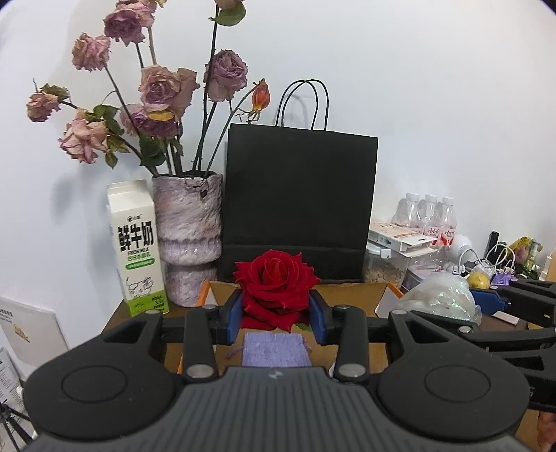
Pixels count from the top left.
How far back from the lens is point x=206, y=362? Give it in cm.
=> 6.3cm.
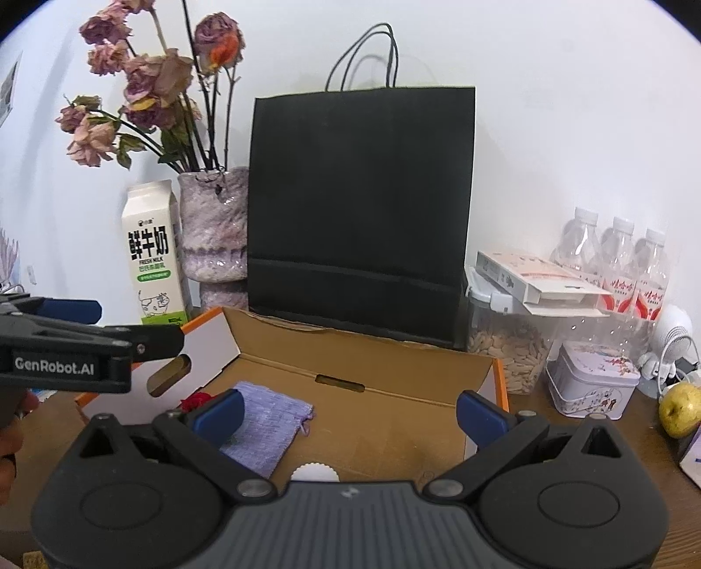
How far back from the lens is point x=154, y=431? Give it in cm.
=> 7.5cm.
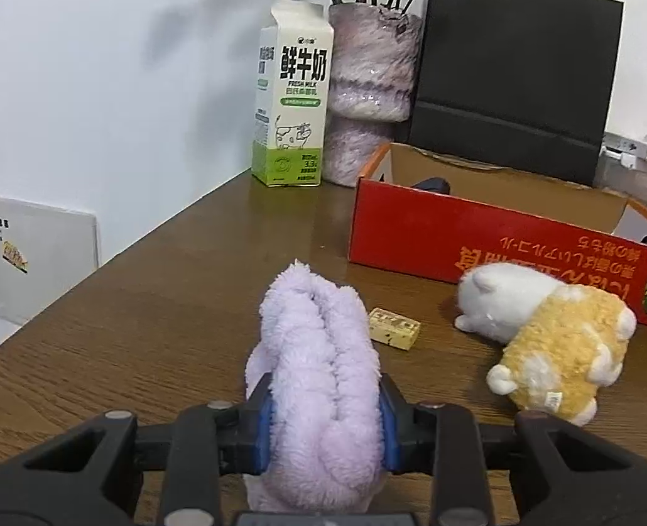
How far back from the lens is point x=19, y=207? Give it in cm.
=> 86.4cm.
